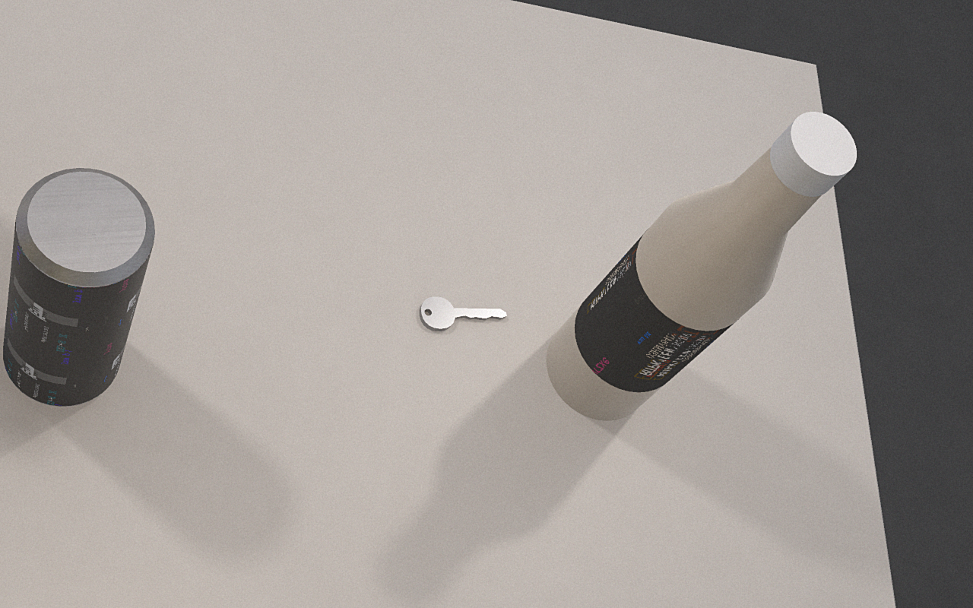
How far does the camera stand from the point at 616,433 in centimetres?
75.0

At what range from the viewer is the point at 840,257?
0.86 metres

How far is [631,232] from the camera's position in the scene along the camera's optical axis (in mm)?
811

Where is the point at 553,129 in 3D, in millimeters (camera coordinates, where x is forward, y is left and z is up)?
(825, -39, 102)

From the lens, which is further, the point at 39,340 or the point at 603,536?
the point at 603,536

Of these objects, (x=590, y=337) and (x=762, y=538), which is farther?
(x=762, y=538)

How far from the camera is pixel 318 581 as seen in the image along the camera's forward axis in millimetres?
661

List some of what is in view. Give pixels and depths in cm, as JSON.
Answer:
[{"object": "can", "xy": [74, 283], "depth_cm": 54.5}, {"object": "key", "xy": [448, 314], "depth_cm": 74.3}]

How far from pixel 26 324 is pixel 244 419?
0.13 meters

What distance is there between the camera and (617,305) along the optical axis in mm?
675

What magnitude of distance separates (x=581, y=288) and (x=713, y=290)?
6.43 inches

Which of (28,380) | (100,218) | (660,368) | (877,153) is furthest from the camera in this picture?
(877,153)

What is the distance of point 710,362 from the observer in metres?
0.79

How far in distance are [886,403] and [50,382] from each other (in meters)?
1.30

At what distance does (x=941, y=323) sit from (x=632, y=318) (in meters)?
1.26

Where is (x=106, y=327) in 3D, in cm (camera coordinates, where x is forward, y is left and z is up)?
(58.8, 15.8, -1.0)

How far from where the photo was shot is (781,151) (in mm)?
571

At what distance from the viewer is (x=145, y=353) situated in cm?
68.2
